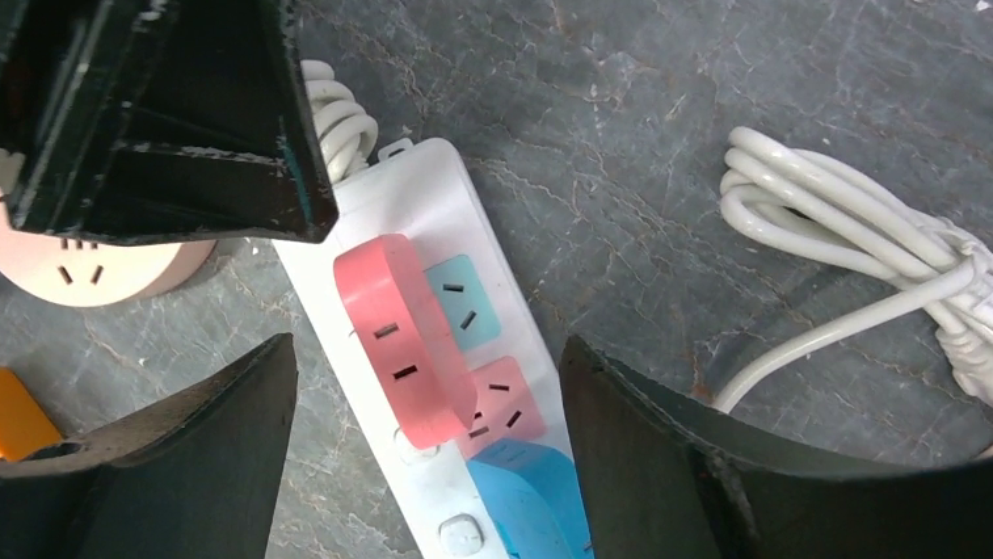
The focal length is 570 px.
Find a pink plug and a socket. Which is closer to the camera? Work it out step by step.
Pink plug: at (392, 305), depth ~ 15.9 cm
Socket: at (75, 272), depth ~ 22.7 cm
Depths: 15.9 < 22.7
Answer: pink plug
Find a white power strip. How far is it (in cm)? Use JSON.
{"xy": [411, 198], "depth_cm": 21.2}
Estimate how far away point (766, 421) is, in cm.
23.9
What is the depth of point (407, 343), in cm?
15.9
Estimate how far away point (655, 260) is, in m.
0.237
